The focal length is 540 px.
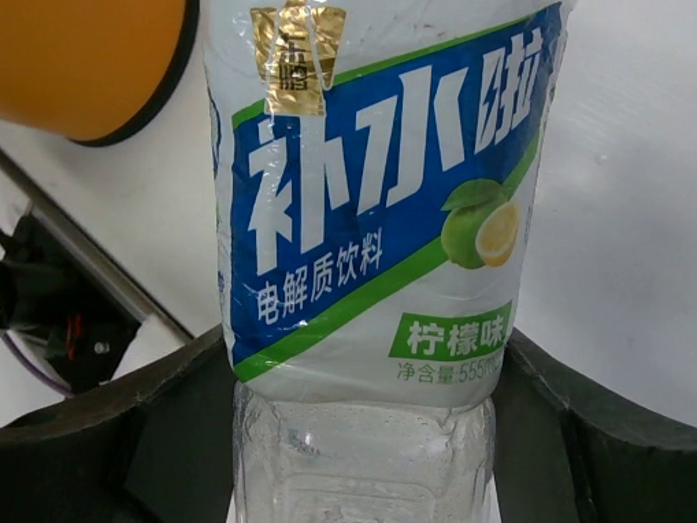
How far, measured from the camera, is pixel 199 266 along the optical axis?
45.9 cm

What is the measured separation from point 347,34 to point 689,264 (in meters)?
0.281

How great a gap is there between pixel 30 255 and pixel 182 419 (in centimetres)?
54.1

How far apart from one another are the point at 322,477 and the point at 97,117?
44.2cm

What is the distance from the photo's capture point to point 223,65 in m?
0.082

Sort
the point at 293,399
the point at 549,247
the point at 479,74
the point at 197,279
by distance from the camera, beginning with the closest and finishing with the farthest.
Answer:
1. the point at 479,74
2. the point at 293,399
3. the point at 549,247
4. the point at 197,279

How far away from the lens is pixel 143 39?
0.435 metres

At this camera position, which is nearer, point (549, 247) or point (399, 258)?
point (399, 258)

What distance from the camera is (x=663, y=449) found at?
4.3 cm

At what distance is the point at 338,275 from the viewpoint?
88 millimetres

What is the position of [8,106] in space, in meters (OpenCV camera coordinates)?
(-0.259, -0.119, 0.425)

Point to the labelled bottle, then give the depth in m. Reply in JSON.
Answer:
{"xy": [377, 204], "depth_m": 0.082}

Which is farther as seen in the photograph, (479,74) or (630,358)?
(630,358)

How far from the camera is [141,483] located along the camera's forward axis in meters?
0.080

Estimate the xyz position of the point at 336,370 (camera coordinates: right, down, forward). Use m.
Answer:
(-0.002, 0.019, 0.094)

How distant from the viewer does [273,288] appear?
9.0cm

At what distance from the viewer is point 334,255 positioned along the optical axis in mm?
86

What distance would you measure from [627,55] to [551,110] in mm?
52
